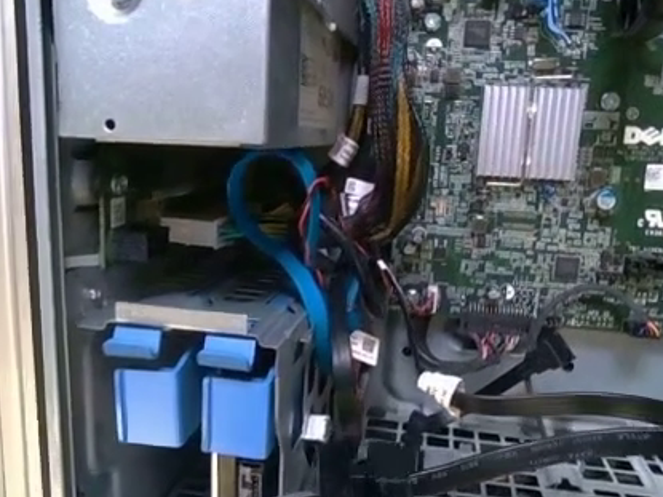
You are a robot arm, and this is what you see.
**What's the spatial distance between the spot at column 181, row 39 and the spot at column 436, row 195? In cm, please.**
16.8 cm.

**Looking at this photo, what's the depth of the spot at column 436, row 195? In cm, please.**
30.8 cm.

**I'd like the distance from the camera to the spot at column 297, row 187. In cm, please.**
26.3 cm.

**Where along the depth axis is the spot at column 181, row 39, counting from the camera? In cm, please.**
17.0 cm.

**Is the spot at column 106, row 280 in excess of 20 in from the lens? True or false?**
False.

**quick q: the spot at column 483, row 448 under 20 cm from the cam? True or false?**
False.

